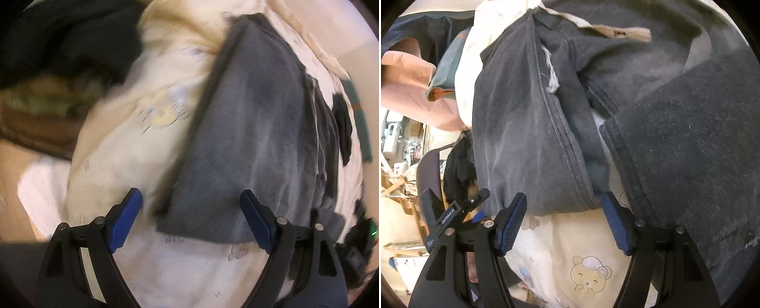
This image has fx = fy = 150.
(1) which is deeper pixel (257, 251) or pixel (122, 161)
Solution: Pixel (257, 251) is more distant.
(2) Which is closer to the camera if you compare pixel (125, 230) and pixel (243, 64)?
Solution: It looks like pixel (125, 230) is nearer.
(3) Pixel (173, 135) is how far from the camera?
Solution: Close to 12.5 centimetres.
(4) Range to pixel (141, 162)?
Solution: Looks like 11.4 centimetres.
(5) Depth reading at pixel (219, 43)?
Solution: About 16.2 centimetres from the camera.
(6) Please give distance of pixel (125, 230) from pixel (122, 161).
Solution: The distance is about 5.5 centimetres.
